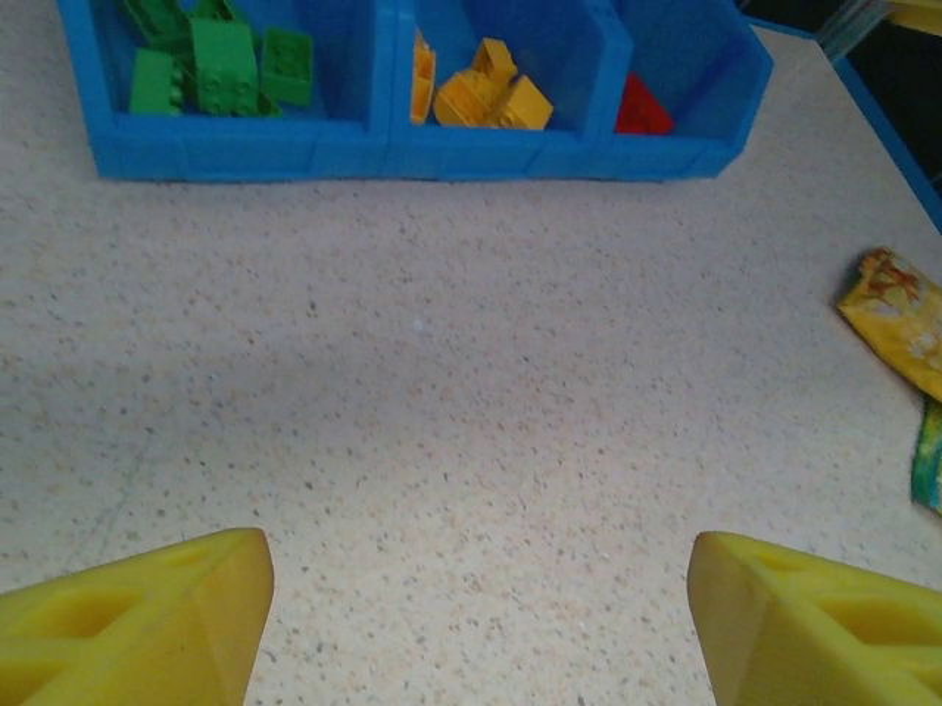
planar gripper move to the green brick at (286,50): Left: 13.2 cm, then up: 8.0 cm
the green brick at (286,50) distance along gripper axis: 36.3 cm
